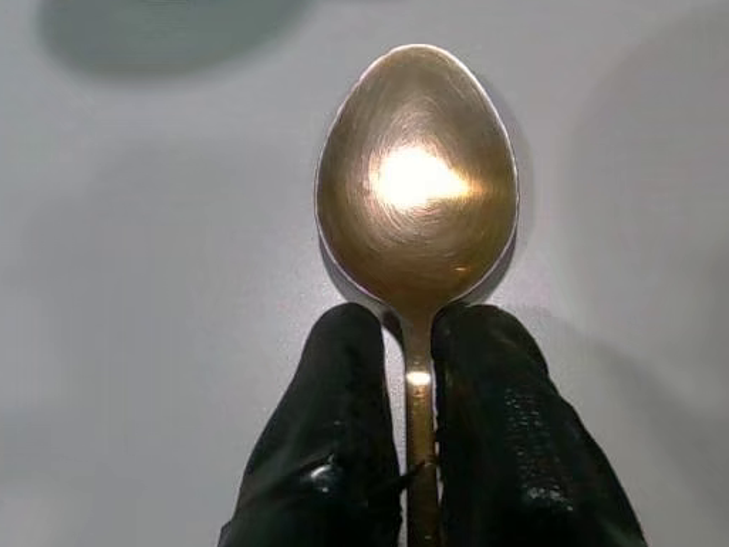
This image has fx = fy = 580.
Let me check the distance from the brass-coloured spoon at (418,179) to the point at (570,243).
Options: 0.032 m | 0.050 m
0.032 m
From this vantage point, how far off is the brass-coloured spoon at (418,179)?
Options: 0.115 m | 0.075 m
0.115 m
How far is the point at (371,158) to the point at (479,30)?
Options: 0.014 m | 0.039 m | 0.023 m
0.039 m
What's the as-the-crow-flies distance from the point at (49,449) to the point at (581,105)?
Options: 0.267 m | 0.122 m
0.122 m
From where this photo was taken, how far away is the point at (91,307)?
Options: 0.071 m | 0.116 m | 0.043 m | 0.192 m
0.116 m
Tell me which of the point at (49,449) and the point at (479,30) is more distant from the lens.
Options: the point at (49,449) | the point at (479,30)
the point at (479,30)
